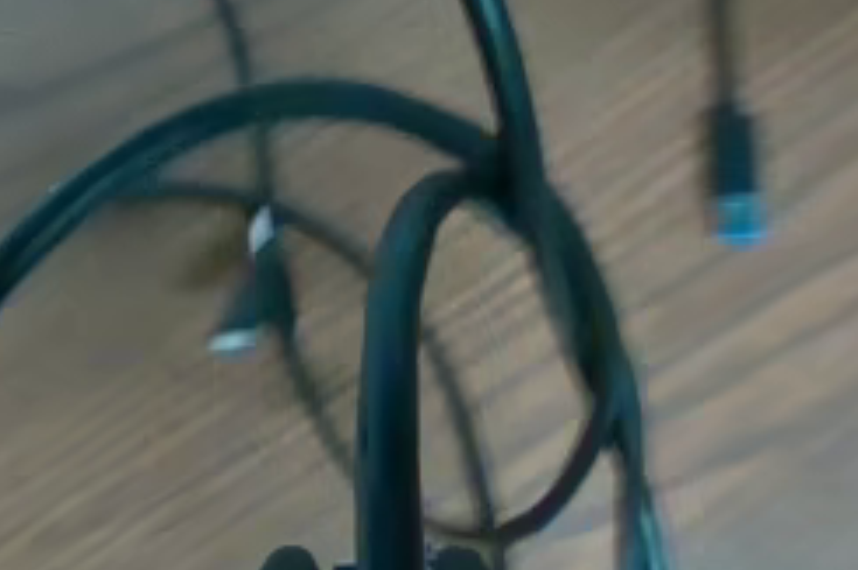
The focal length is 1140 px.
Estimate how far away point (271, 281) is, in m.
0.345
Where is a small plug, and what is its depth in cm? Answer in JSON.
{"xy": [737, 194], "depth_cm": 34.3}
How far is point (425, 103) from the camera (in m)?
0.349
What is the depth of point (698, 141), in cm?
35.4
